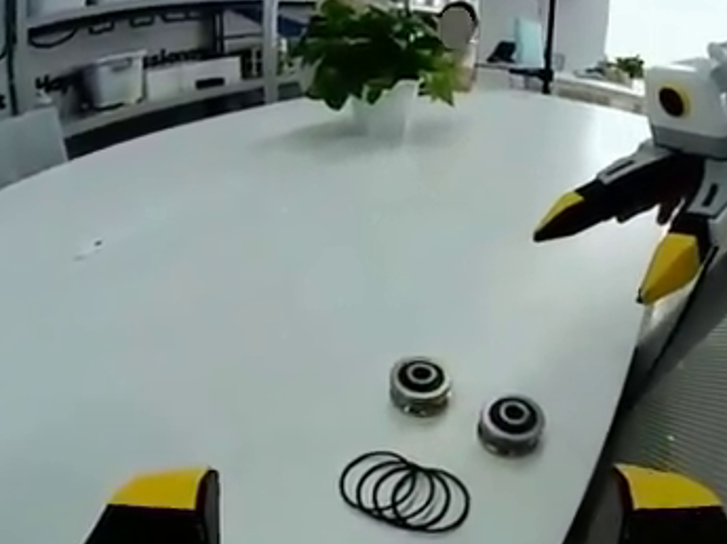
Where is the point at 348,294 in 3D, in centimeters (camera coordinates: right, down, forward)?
(-1.4, 2.0, 41.5)

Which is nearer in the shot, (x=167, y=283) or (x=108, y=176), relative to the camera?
(x=167, y=283)

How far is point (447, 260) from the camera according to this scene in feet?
1.53

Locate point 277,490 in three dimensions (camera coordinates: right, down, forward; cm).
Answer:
(-5.5, 12.7, 23.9)

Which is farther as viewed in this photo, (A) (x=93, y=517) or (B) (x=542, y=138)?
(B) (x=542, y=138)

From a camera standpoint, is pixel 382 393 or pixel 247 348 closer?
pixel 382 393

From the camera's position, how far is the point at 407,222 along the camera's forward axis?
1.808ft

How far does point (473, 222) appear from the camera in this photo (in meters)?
0.55

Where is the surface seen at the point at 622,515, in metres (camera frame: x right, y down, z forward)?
(0.054, 0.053, 0.074)

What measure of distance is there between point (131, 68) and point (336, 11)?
1.68 m

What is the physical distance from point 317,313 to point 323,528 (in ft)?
0.67

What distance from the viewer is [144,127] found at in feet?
7.98

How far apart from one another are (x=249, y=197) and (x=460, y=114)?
0.77 meters

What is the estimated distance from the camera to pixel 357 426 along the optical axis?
28.0 cm

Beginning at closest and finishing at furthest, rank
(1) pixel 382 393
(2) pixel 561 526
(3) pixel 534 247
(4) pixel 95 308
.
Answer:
(2) pixel 561 526 < (1) pixel 382 393 < (4) pixel 95 308 < (3) pixel 534 247

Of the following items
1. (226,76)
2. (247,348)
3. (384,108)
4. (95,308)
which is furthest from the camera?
(226,76)

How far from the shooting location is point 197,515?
0.08m

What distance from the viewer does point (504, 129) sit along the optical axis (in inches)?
40.73

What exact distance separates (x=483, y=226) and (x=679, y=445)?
369 mm

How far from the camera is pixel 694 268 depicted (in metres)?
0.20

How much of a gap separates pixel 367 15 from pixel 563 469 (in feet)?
2.91

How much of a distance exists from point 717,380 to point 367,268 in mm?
335

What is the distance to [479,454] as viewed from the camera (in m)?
0.26
